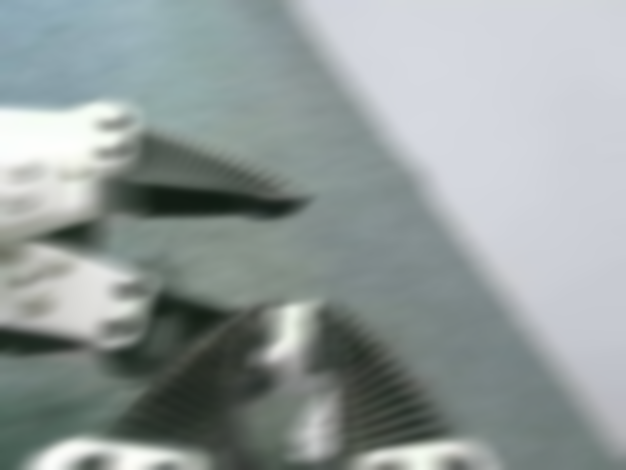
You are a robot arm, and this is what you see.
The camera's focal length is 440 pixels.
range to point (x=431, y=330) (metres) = 0.455
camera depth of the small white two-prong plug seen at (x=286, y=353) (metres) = 0.121
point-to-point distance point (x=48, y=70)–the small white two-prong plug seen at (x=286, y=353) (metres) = 0.466
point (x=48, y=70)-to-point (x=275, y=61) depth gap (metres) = 0.164
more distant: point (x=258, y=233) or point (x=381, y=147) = point (x=381, y=147)
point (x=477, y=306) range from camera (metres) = 0.502
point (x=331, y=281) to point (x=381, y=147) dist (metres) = 0.241
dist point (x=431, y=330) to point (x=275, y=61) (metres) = 0.413
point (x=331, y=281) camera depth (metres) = 0.438
